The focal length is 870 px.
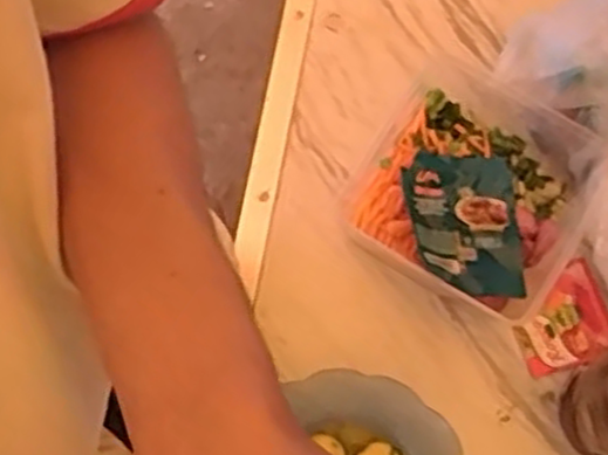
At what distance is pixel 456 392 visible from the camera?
2.262 feet

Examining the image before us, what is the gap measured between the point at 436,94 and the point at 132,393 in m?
0.478

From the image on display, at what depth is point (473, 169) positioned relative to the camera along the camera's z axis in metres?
0.696

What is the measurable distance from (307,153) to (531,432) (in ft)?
0.936

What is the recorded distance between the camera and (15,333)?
33.0 cm

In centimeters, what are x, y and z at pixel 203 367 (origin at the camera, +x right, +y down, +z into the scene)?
(-3.2, 4.4, 27.5)

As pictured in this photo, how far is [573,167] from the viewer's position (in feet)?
2.312

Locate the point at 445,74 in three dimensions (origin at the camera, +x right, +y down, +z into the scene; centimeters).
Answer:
(12.0, -13.0, 73.6)

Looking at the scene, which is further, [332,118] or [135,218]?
[332,118]

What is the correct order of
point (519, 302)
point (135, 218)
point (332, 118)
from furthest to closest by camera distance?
point (332, 118), point (519, 302), point (135, 218)

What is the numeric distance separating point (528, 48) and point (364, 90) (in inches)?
5.44

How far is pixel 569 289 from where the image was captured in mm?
703

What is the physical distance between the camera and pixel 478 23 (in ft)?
2.511

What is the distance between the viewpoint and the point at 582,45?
65.2cm

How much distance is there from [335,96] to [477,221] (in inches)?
6.57

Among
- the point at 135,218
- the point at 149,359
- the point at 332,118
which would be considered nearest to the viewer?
the point at 149,359

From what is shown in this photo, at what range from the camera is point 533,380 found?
2.244ft

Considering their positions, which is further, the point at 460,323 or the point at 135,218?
the point at 460,323

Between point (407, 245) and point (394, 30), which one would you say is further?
point (394, 30)

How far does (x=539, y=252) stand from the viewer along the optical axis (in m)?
0.682

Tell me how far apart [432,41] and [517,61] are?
8.5 centimetres

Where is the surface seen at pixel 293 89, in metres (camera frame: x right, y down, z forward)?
(-0.009, -0.119, 0.746)
